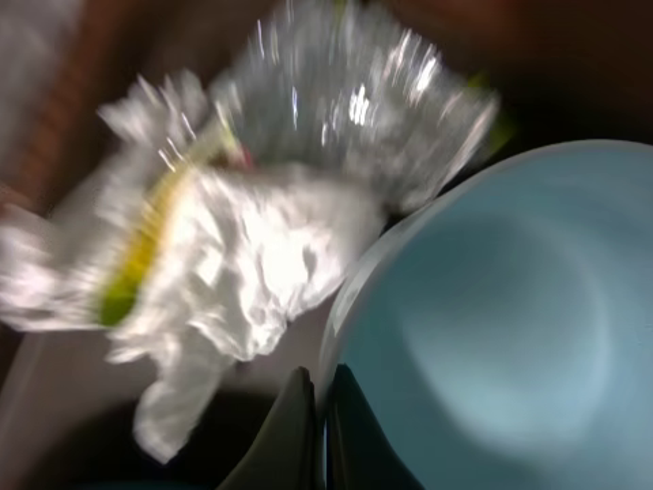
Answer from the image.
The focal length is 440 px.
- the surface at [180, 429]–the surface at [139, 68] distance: 14 centimeters.
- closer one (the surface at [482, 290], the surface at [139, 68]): The surface at [482, 290].
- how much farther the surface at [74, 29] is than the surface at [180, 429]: 3 centimeters.
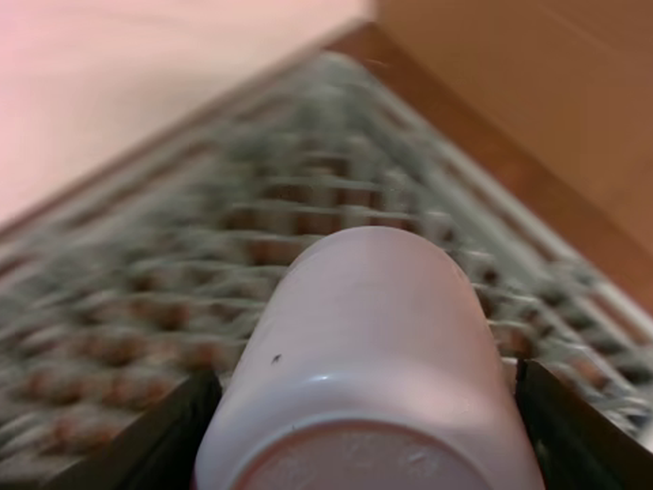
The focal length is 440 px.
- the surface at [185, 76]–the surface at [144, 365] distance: 31 centimeters.
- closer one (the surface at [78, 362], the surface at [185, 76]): The surface at [78, 362].
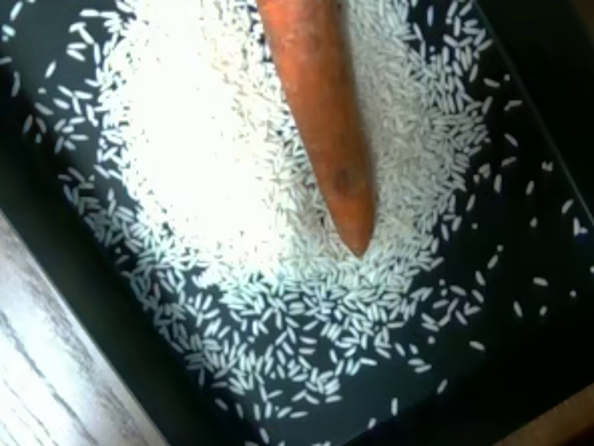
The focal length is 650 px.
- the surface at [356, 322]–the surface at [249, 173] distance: 7 centimeters.
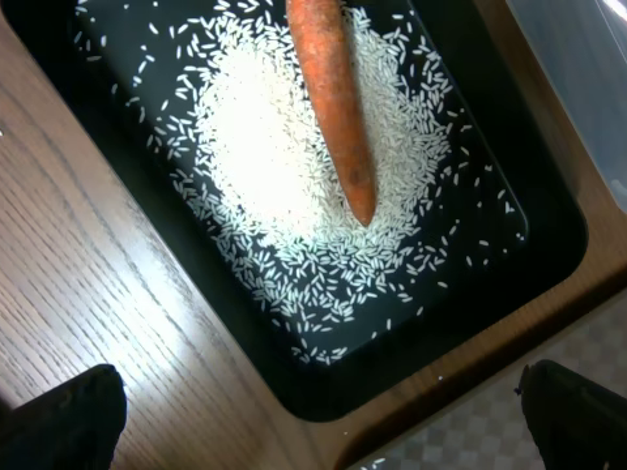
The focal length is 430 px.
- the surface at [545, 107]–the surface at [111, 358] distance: 30 centimeters.
